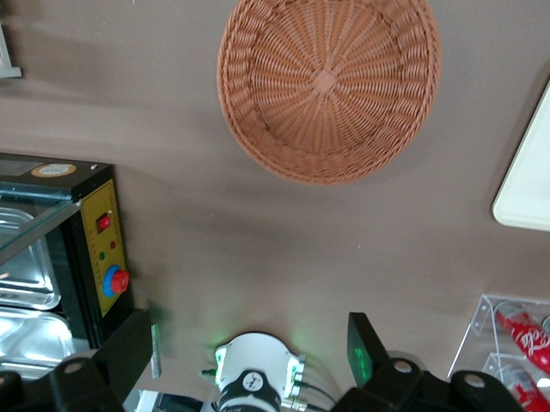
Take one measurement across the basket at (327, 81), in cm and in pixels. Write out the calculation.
Physical size ≈ 28.8 cm
Edge pixels: (219, 92), (435, 92)
Apparent size = 435 − 219 = 216 px
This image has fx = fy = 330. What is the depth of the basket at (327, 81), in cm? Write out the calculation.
Distance = focal length × physical size ÷ apparent size = 330 × 28.8 ÷ 216 = 44.0 cm
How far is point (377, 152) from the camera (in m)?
0.491
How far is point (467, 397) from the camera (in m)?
0.090
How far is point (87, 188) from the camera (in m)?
0.498
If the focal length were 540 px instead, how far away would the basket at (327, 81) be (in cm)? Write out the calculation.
Distance = focal length × physical size ÷ apparent size = 540 × 28.8 ÷ 216 = 72.0 cm
